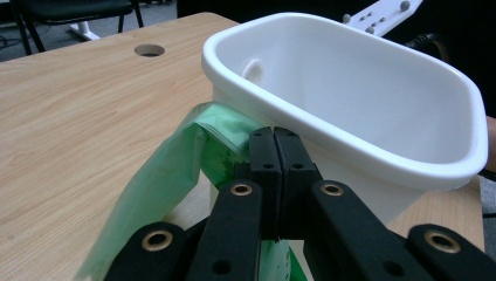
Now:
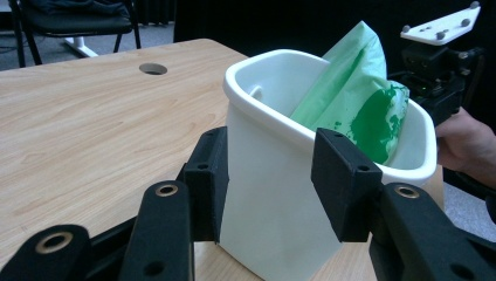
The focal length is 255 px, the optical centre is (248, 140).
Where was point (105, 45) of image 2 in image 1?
[110, 28]
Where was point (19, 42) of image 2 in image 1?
[22, 33]
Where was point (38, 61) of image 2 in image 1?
[42, 51]
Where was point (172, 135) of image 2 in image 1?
[170, 122]
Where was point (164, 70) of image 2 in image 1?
[161, 51]
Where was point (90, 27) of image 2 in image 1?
[90, 10]
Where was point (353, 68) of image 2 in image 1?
moved
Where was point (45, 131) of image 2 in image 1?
[33, 128]
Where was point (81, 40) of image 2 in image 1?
[85, 25]
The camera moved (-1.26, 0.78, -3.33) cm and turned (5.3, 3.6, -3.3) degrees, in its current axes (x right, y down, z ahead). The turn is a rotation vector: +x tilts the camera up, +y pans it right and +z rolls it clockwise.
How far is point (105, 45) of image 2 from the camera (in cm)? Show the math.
In image 1: (110, 28)
Lens distortion: small
Without the rotation = (110, 28) rotated by (-5.3, -3.6, 3.3) degrees = (100, 44)
Shift in x = 100 - 105 = -5 px, too small to triangulate
Depth by eye ≈ 182.6 cm
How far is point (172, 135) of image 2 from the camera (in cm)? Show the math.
In image 1: (170, 122)
Lens distortion: small
Without the rotation = (170, 122) rotated by (-5.3, -3.6, 3.3) degrees = (153, 140)
Shift in x = 153 - 172 = -19 px
Pixels from centre = 153 - 248 = -95 px
Depth = (focal length * move right - pixels from centre * move ahead) / shift = (255 * (-1.26) - (-95) * (-3.33)) / (-19) = (-321.3 - 316.35) / (-19) = -637.65 / (-19) = 33.6 cm
